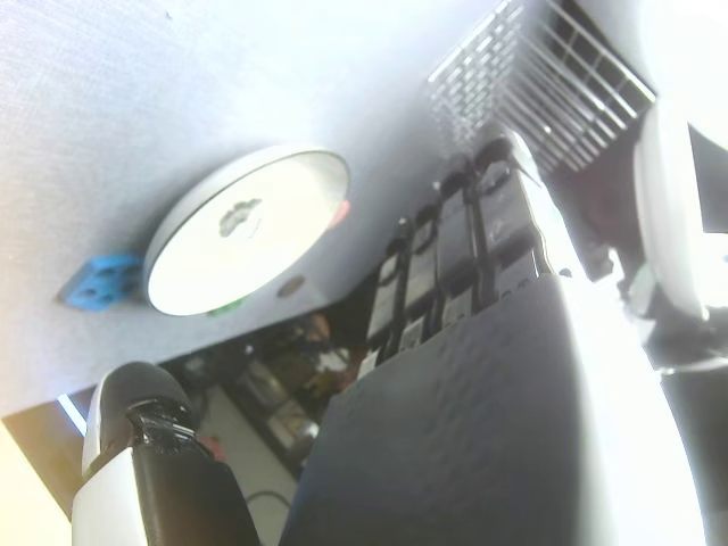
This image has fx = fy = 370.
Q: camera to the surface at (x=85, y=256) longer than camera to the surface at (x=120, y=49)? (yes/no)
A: Yes.
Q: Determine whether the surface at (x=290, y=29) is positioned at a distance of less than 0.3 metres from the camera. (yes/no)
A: Yes.
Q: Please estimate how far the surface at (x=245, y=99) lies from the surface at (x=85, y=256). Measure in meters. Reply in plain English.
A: roughly 0.134 metres
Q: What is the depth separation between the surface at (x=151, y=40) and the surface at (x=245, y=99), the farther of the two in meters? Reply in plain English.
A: Depth difference is 0.063 metres.
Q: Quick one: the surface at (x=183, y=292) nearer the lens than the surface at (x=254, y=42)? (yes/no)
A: No.
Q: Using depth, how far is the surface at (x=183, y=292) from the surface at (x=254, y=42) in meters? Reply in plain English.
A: approx 0.192 metres
